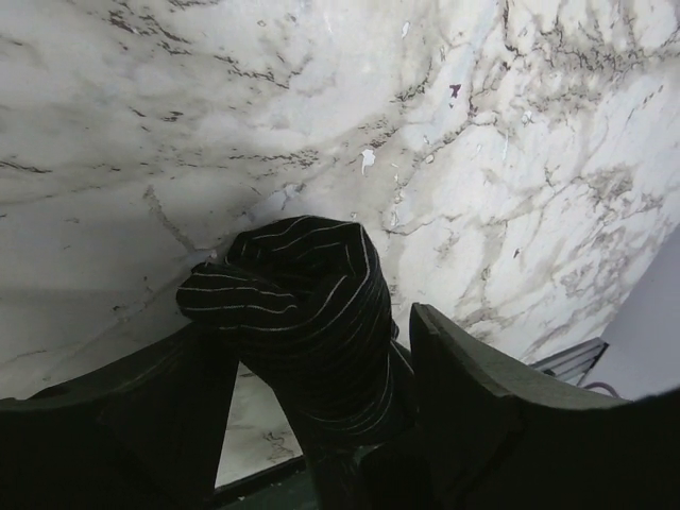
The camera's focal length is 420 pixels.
**open gripper how much for the striped cloth at (341, 332) in m? Reply in plain English.**
0.068 m wide.

